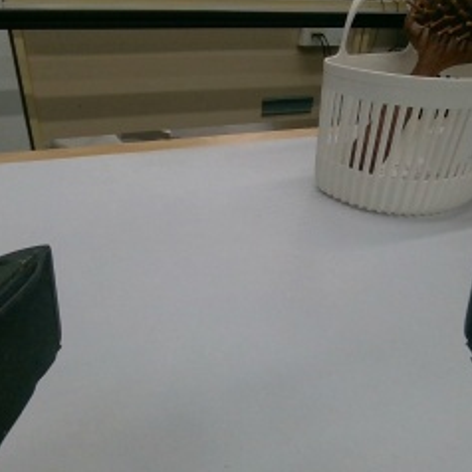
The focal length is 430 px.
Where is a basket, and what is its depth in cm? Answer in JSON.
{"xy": [409, 127], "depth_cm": 29.0}
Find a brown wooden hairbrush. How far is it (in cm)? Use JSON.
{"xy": [459, 28], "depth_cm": 32.1}
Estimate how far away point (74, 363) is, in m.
0.192
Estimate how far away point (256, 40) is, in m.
1.456
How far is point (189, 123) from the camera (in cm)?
152.7
